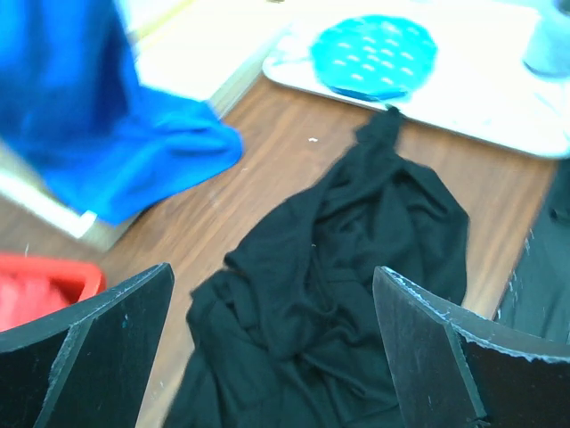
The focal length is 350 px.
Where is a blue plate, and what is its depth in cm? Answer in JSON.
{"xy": [372, 57], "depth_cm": 53.3}
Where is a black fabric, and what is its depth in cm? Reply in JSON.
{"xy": [288, 356], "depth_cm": 29.4}
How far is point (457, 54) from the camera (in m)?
0.54
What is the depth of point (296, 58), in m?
0.57
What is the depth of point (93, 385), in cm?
8.8
